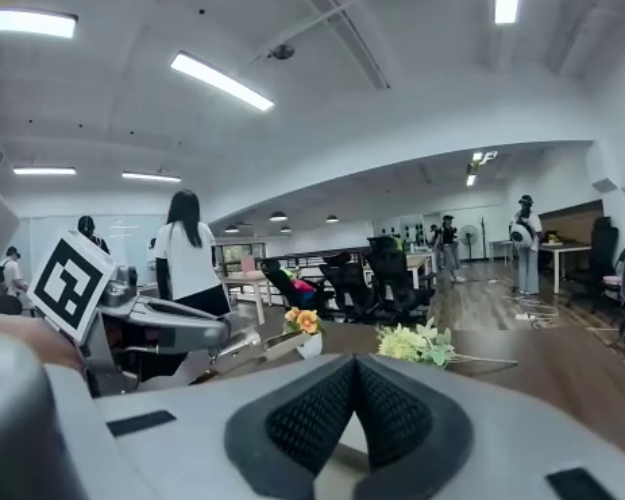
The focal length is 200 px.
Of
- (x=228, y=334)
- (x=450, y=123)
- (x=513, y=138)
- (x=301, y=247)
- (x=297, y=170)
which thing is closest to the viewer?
(x=228, y=334)

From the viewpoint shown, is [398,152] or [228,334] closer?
[228,334]

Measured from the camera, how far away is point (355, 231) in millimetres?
4547

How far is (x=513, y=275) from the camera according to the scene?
2988 mm

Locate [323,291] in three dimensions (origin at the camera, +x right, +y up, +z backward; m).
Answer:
(0.123, -0.511, -2.462)

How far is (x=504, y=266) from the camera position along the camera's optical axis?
3.685m

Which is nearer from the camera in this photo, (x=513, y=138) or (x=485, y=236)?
(x=513, y=138)

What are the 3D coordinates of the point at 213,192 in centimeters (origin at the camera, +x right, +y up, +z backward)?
(-257.9, 147.5, -514.2)

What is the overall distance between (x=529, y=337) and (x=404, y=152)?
2618 mm

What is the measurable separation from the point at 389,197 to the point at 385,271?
10.321 ft

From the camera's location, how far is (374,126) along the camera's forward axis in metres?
2.558

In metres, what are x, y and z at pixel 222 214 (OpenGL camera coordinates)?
(-2.247, 0.854, -4.998)

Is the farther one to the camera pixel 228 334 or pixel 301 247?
pixel 301 247

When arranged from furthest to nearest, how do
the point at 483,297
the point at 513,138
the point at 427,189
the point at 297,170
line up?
the point at 427,189
the point at 297,170
the point at 483,297
the point at 513,138

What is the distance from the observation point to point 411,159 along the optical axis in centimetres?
230.5

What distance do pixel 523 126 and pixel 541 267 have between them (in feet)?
10.977

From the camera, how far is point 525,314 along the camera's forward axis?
4.818ft

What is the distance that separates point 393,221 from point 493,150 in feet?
9.327

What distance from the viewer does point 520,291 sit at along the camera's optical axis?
2.123 metres

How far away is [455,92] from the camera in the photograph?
180.5 cm

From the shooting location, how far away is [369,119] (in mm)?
2592

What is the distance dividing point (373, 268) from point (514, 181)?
14.971 ft

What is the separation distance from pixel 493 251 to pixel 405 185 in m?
2.831
